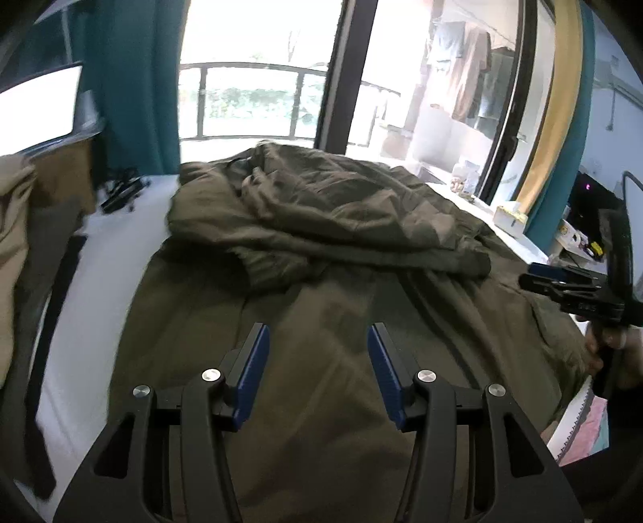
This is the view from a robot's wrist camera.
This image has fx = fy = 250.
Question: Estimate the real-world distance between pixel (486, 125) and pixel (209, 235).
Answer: 192.4 cm

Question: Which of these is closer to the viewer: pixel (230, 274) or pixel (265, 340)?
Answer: pixel (265, 340)

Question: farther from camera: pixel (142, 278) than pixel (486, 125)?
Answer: no

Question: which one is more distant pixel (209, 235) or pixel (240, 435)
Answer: pixel (209, 235)

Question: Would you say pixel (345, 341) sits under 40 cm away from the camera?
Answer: yes

